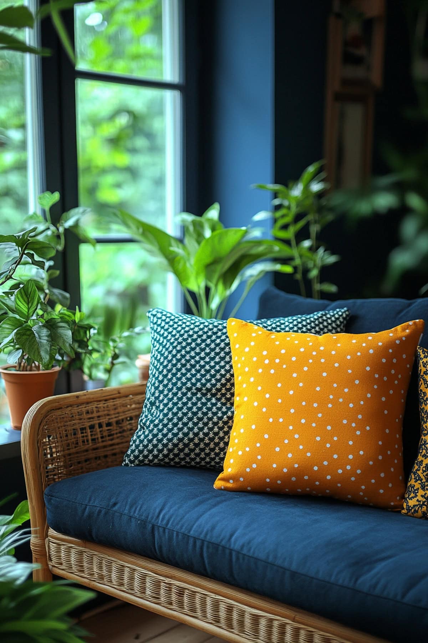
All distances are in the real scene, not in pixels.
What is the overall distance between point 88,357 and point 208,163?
99cm

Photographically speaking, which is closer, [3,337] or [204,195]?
[3,337]

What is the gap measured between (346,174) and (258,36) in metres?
0.64

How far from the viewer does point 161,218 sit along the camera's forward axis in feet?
8.25

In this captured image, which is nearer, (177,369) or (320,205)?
(177,369)

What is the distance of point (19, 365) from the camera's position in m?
1.84

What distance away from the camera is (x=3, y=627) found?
56 centimetres

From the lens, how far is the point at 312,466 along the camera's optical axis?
55.0 inches

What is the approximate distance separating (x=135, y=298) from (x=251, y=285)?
0.45 metres

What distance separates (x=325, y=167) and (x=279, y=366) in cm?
131

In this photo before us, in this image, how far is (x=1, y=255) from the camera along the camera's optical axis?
79.4 inches

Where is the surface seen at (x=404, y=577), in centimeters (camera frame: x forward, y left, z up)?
(109, -31, -42)

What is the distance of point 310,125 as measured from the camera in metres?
2.49

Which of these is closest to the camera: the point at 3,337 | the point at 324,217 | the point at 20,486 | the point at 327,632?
the point at 327,632

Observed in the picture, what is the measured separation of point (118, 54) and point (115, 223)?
23.4 inches

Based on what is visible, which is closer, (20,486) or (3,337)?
(3,337)

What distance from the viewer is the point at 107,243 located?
7.55 feet

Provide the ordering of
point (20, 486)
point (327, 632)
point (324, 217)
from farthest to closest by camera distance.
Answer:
point (324, 217)
point (20, 486)
point (327, 632)

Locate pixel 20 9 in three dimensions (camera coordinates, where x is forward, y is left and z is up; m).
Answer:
(0.60, 0.17, 0.28)

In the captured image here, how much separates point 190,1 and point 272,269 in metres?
1.08

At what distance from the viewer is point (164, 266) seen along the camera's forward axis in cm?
211

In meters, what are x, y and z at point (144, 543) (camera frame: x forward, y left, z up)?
(1.40, 0.15, -0.47)

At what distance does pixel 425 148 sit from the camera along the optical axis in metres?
2.83
